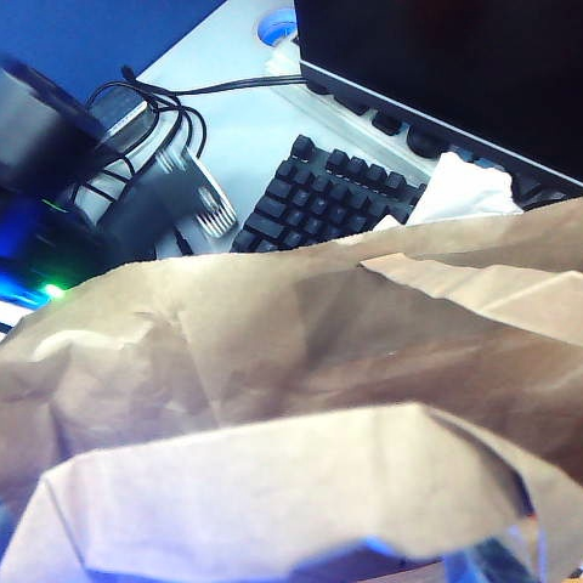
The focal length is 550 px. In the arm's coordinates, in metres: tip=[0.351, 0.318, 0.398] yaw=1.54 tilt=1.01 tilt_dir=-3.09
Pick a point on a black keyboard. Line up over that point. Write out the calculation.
Black keyboard: at (324, 194)
Where the gripper would land: (224, 504)
Gap right in the picture ≈ 0.003 m
Gap up in the picture ≈ 0.292 m
Picture right, in the arm's axes = (cos(yaw), sin(yaw)) = (cos(1.54), sin(1.54)) = (0.031, 1.000)
Picture up, in the arm's axes = (-sin(yaw), cos(yaw)) = (-1.000, 0.031)
Move = gap right × picture right + gap up × picture up = 0.003 × (0.031, 1.000) + 0.292 × (-1.000, 0.031) = (-0.292, 0.012) m
Target = tip + move = (0.351, 0.318) + (-0.292, 0.012) = (0.059, 0.330) m
Distance to move = √((-0.292)² + 0.012²) = 0.292 m
Lined up already (within 0.02 m)? 0.292 ≥ 0.02, so no
